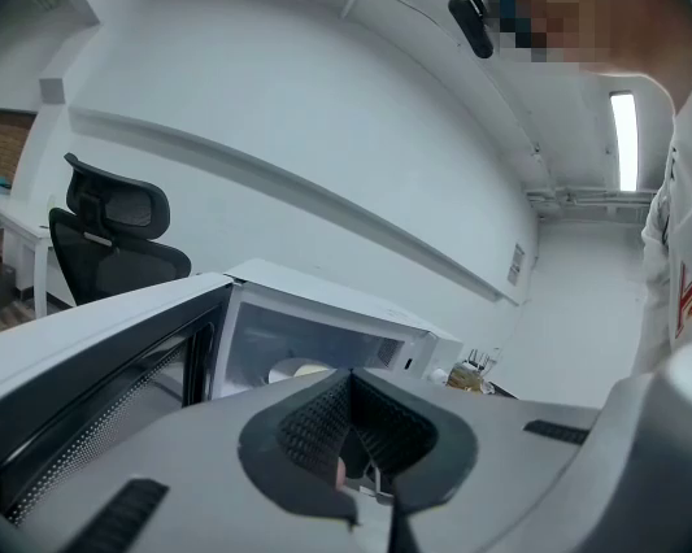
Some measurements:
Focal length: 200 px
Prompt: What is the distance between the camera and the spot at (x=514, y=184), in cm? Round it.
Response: About 198 cm.

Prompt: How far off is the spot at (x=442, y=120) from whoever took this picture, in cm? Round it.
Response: Roughly 140 cm.

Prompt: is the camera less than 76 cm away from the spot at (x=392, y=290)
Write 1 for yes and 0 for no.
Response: 0

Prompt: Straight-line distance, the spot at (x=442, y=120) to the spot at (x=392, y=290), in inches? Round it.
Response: That's roughly 65 in.

